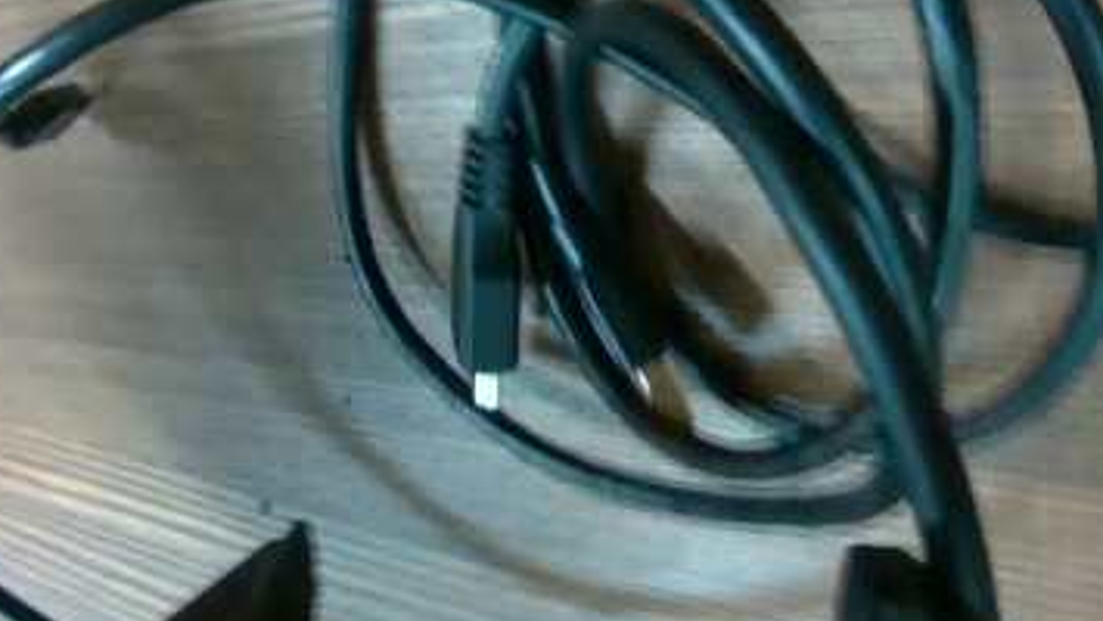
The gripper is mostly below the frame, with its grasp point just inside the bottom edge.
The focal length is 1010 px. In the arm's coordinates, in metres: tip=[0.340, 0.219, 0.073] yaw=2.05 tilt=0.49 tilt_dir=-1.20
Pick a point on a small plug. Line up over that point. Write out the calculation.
Small plug: pixel (486, 277)
Spot straight below the gripper: (834, 268)
Error right in the image: about -0.055 m
Error up in the image: about -0.006 m
Image right, in the arm's axes = (cos(yaw), sin(yaw)) = (cos(2.05), sin(2.05)) = (-0.461, 0.887)
Image up, in the arm's axes = (-sin(yaw), cos(yaw)) = (-0.887, -0.461)
Move = error right * image right + error up * image up = -0.055 * (-0.461, 0.887) + (-0.006) * (-0.887, -0.461) = (0.031, -0.046) m
New position = tip + move = (0.340, 0.219) + (0.031, -0.046) = (0.371, 0.173) m
Length of the move = sqrt(0.031^2 + (-0.046)^2) = 0.055 m
Lined up already (within 0.02 m)? 0.055 >= 0.02, so no
